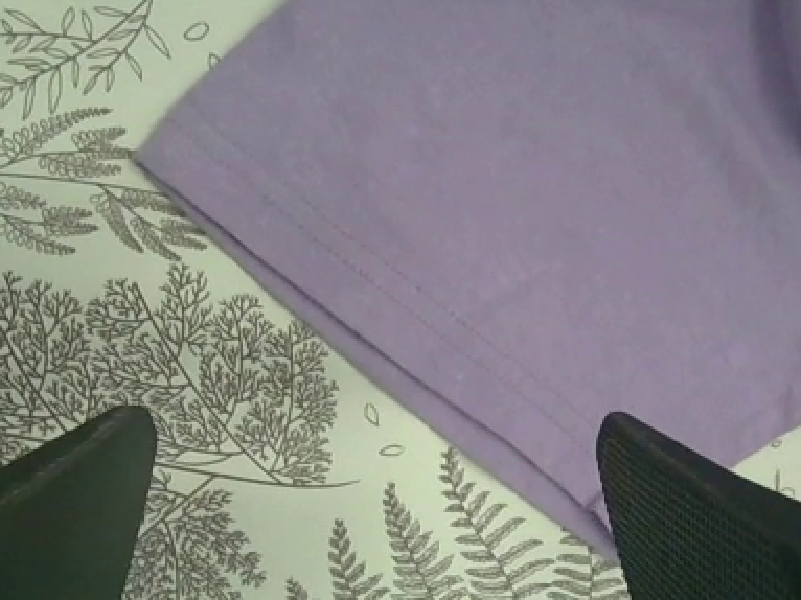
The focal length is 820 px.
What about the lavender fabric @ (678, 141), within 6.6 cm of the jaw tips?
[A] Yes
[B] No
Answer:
[B] No
